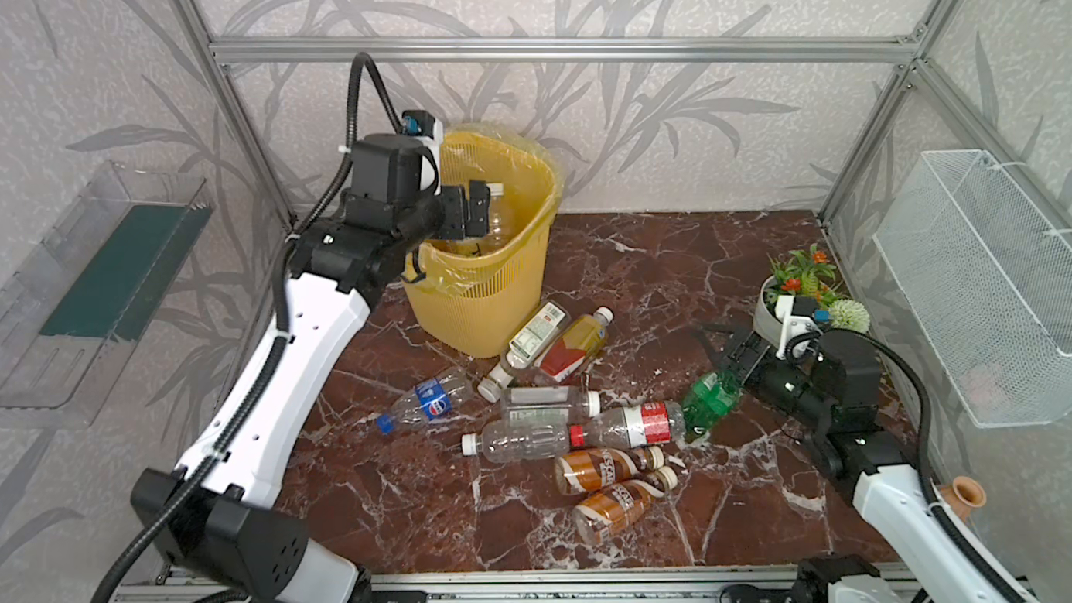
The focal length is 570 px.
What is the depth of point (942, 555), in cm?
48.2
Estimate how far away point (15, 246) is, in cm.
62.7
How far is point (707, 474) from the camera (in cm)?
88.1
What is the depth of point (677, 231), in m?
1.211
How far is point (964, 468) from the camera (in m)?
0.894
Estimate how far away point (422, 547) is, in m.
0.815
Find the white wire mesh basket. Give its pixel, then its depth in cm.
(1025, 326), 63.7 cm
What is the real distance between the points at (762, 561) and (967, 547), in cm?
37.1
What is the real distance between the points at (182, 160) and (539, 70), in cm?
61.5
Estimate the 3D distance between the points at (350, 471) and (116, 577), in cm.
52.7
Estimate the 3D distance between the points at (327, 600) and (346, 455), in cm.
30.8
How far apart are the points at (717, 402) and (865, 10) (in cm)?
68.4
